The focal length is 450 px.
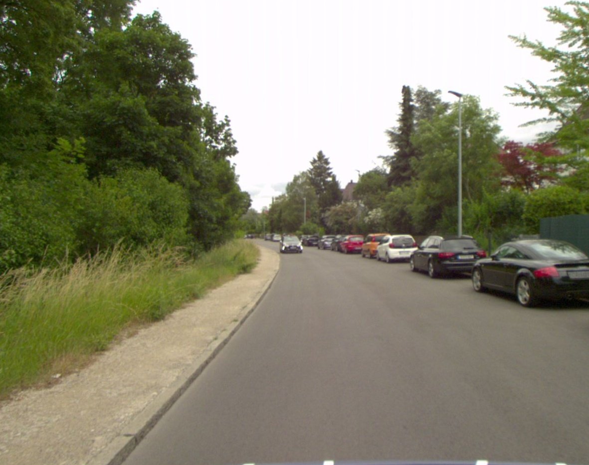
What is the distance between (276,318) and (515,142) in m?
25.2

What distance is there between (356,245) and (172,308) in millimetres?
26381

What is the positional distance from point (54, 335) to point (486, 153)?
83.0 ft

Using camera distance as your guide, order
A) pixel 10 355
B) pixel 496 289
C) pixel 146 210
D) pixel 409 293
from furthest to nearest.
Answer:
pixel 146 210, pixel 409 293, pixel 496 289, pixel 10 355

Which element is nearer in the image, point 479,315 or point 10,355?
point 10,355

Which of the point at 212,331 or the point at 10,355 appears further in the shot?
the point at 212,331

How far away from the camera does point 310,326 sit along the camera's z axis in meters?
8.42

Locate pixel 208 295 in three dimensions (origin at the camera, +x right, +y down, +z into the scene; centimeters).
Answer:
(-223, 170, 1248)

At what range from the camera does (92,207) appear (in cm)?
1101

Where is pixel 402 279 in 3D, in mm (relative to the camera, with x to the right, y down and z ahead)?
(3912, 1663, 15701)

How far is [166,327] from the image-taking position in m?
8.27

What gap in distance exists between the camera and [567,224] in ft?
41.3

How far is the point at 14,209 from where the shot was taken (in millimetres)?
7737

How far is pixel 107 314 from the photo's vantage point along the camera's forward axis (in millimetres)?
6537

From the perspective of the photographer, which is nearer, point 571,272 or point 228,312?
point 571,272

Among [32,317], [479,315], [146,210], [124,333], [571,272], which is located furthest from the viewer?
[146,210]

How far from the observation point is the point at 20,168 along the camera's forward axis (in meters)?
11.8

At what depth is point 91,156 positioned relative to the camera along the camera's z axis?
17.6 m

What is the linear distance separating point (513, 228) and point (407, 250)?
21.9ft

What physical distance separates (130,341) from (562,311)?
8.07 m

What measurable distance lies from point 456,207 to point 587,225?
46.1 ft

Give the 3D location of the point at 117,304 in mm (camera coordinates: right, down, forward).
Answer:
(-2753, 1149, 7474)

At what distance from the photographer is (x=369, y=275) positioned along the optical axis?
17.7 meters
